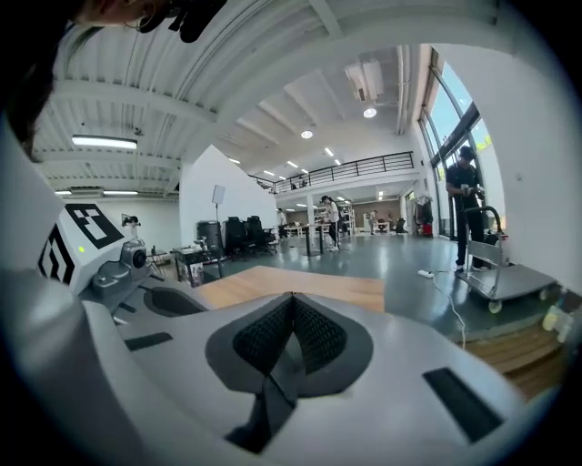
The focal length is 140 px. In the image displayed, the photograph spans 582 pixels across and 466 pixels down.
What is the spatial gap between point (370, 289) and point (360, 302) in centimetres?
13.5

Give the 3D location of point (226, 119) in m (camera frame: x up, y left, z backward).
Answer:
(1.571, 0.974, -1.562)

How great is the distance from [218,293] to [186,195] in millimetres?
3225

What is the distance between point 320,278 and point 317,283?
2.72 inches

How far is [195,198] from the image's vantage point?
3.059 m

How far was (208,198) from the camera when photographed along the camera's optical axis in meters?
3.435

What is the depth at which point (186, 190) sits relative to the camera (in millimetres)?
2802

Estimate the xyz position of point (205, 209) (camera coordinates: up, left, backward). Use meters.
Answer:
(0.496, 2.405, -3.349)

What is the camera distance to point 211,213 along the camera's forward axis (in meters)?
3.510

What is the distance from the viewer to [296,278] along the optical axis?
940mm

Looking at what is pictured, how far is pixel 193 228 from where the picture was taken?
116.13 inches

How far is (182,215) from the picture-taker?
270.1cm

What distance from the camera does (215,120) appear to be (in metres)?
1.619
